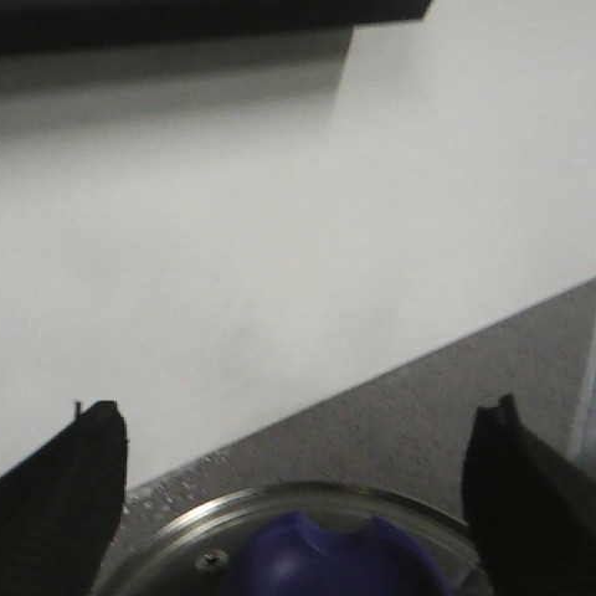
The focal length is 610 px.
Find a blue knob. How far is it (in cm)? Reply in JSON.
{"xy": [343, 565], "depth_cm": 17.6}
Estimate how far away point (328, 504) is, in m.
0.249
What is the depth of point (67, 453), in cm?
8.3
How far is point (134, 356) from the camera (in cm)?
40.2
